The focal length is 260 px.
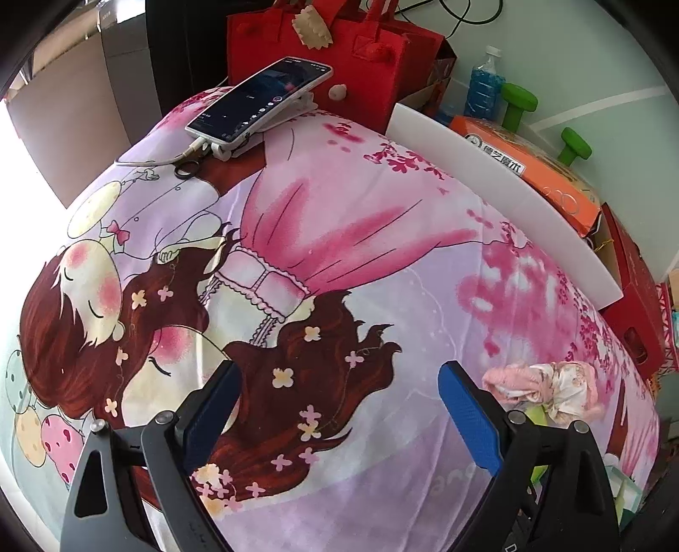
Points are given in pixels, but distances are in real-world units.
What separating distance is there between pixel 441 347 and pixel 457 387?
0.250 feet

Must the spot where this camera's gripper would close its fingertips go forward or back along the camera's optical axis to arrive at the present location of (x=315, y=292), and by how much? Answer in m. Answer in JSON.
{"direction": "forward", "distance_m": 0.035}

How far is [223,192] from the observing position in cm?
18.4

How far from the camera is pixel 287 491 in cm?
11.4

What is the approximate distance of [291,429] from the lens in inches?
5.12

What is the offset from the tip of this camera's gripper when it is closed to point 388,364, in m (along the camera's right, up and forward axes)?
(0.031, -0.009, 0.024)

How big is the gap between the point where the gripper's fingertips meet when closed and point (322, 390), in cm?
2.6

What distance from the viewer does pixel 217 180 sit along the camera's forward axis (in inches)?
7.40

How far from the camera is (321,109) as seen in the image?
28.8cm

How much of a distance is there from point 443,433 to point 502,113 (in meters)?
0.54

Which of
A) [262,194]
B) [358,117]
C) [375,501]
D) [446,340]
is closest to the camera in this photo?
[375,501]

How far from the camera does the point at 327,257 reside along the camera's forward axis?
0.581 feet

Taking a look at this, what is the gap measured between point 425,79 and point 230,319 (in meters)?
0.40

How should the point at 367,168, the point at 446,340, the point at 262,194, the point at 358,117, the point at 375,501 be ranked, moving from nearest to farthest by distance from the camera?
the point at 375,501, the point at 446,340, the point at 262,194, the point at 367,168, the point at 358,117

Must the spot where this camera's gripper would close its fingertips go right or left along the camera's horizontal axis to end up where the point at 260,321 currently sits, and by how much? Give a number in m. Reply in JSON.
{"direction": "left", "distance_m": 0.046}

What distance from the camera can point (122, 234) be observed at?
0.14m

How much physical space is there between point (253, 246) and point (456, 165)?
0.24m

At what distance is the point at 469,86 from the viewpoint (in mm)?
353

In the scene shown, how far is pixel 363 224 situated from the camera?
0.19 meters

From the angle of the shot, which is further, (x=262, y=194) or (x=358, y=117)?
(x=358, y=117)

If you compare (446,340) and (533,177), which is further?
(533,177)

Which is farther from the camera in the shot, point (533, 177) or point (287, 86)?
point (533, 177)

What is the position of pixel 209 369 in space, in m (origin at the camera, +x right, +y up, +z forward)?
(-0.075, -0.045, 0.134)

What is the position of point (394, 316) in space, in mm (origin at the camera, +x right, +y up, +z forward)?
(37, -16, 168)

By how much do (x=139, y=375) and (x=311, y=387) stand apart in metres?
0.11

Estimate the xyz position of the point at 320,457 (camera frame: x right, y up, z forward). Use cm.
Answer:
(-1.0, -9.3, 12.6)

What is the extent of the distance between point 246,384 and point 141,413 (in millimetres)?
76
